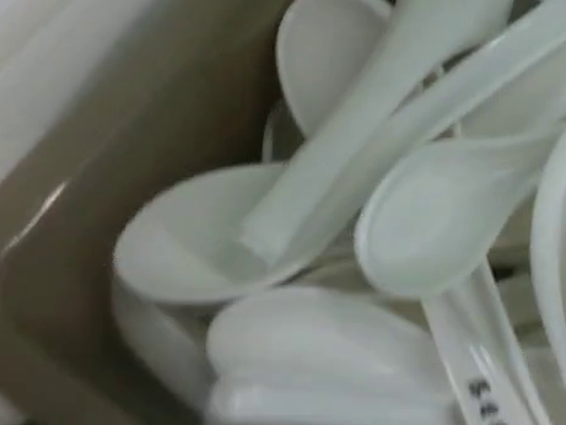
Question: What's the camera depth reading for the point at [145, 60], in cm? Answer in JSON.
Answer: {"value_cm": 30.1}

Question: Work out how far the point at [511, 279] is from the camera's viewpoint. I need it in cm. Answer in JSON.
Answer: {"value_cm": 32.1}

Question: How far apart are the point at [118, 188] and the point at [539, 98] in real space, point to point, in cm? Answer in JSON.
Answer: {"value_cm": 12.2}

Question: How far back from the lens is the point at [407, 194], in cm? Answer in JSON.
Answer: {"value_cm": 30.6}

Question: Can you tell if the point at [118, 188] is more than 15 cm away from the camera? Answer in JSON.
Answer: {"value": true}

Question: Can you tell how far the point at [539, 98] is from the camera, in cm? Answer in JSON.
Answer: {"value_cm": 32.1}

Question: How far from the point at [407, 194] is the point at [511, 279], in cm? Answer in JSON.
Answer: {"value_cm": 4.3}

